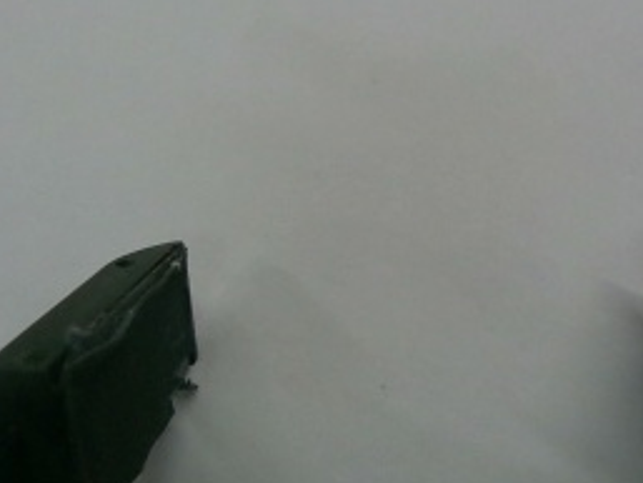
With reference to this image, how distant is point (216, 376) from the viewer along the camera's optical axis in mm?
103

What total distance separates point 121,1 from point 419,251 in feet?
0.354

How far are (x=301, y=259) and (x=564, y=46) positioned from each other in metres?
0.087

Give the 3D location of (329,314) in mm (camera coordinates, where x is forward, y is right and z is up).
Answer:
(107, 2, -14)

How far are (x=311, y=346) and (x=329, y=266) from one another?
0.017 meters

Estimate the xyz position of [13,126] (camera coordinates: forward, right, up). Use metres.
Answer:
(0.135, -0.071, 0.027)

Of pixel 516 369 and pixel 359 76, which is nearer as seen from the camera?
pixel 516 369

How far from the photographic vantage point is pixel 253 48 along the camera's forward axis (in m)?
0.140

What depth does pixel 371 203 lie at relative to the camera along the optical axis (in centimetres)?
11.6

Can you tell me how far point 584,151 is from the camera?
4.63 inches

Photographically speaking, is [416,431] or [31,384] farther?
[416,431]

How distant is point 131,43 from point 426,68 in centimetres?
7.6

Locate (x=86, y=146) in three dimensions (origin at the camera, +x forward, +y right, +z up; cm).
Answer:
(13.0, -5.3, 2.2)

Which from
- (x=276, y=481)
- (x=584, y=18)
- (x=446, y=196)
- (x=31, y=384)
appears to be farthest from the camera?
(x=584, y=18)

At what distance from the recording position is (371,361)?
0.334 ft

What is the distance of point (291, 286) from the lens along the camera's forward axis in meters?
0.110

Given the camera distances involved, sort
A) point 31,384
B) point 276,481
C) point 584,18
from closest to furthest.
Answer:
point 31,384
point 276,481
point 584,18

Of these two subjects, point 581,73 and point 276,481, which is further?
point 581,73

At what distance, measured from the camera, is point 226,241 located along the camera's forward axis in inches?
4.55

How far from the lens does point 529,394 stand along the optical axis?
96 mm

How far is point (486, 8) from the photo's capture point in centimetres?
14.0

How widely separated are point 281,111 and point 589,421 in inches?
3.66

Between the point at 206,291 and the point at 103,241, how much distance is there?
0.026 meters
